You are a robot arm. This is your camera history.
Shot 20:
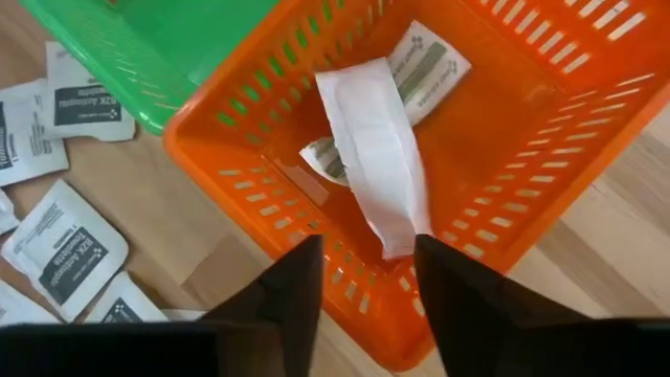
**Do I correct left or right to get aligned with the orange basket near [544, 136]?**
right

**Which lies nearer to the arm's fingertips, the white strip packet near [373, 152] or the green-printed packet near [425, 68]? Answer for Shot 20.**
the white strip packet

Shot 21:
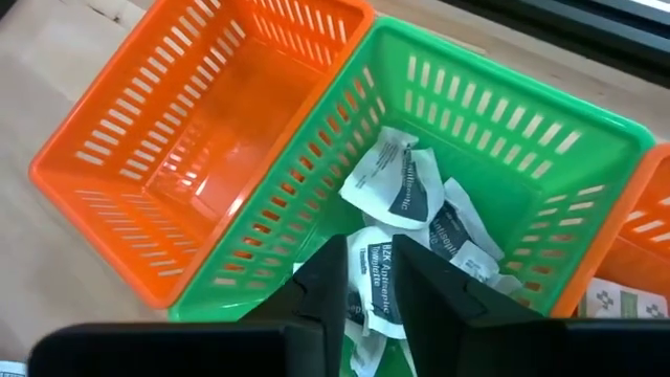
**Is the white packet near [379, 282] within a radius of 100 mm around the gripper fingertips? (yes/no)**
yes

